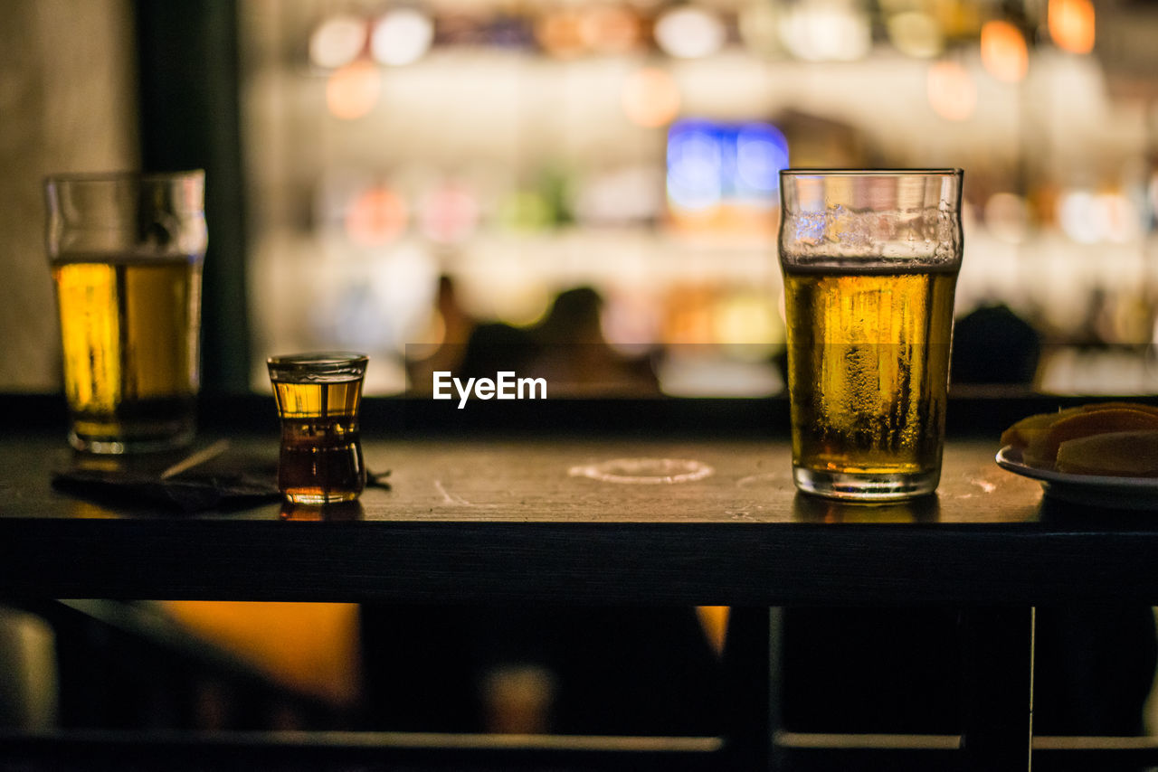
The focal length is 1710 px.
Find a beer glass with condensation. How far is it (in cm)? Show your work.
Position in the image: (869, 326)
Endpoints: (865, 500), (872, 172)
Apparent size = √((872 − 865)² + (500 − 172)²) = 328 px
Actual size ≈ 15.0 cm
Distance from the camera = focal length × actual size ÷ apparent size = 1710 × 15.0 ÷ 328 = 78.2 cm
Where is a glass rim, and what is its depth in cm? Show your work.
Position in the image: (873, 172)
Endpoints: (781, 172), (963, 172)
Apparent size = 963 − 781 = 182 px
Actual size ≈ 8.3 cm
Distance from the camera = focal length × actual size ÷ apparent size = 1710 × 8.3 ÷ 182 = 78.0 cm
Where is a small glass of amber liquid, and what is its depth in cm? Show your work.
Position in the image: (319, 425)
Endpoints: (317, 353), (322, 503)
Apparent size = √((322 − 317)² + (503 − 353)²) = 150 px
Actual size ≈ 6.8 cm
Distance from the camera = focal length × actual size ÷ apparent size = 1710 × 6.8 ÷ 150 = 77.5 cm
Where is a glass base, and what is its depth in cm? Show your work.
Position in the image: (867, 485)
Endpoints: (792, 479), (935, 486)
Apparent size = √((935 − 792)² + (486 − 479)²) = 143 px
Actual size ≈ 6.5 cm
Distance from the camera = focal length × actual size ÷ apparent size = 1710 × 6.5 ÷ 143 = 77.7 cm
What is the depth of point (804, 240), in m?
0.788
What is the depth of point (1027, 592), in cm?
71.0
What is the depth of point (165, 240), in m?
0.952
